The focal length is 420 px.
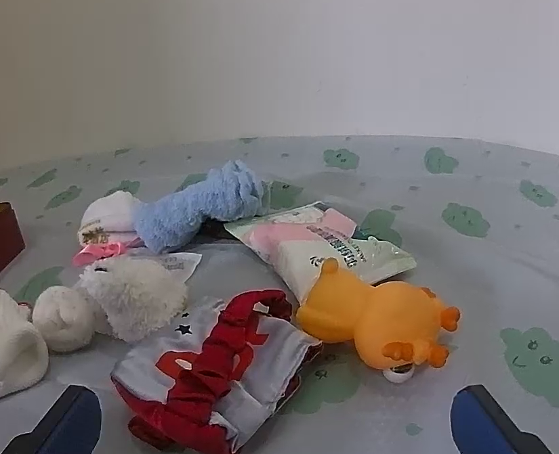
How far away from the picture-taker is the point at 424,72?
1.706 feet

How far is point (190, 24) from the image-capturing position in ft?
1.798

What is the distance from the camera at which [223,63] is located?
56.8 centimetres

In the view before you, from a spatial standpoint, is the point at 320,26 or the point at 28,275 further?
the point at 320,26

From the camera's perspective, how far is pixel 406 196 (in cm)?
41.4

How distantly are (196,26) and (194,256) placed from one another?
389mm

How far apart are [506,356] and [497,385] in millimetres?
25

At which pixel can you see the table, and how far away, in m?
(550, 282), 0.263 m

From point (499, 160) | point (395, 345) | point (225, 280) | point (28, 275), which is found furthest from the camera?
point (499, 160)

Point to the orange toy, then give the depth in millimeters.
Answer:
(374, 323), 197 millimeters

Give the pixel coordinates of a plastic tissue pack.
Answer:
[333,248]

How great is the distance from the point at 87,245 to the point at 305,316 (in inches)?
8.75

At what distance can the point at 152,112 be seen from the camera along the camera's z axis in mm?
624

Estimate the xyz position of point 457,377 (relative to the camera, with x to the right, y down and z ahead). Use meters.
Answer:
(0.096, 0.079, 0.199)

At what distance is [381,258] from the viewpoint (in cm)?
27.6

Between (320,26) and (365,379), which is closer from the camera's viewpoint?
(365,379)

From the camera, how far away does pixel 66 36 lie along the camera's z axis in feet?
1.902

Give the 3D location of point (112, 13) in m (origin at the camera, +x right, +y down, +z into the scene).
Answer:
(-0.256, -0.339, 0.553)

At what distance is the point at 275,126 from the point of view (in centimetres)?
60.1

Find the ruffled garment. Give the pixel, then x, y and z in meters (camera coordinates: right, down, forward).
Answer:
(225, 383), at (-0.023, 0.067, 0.168)
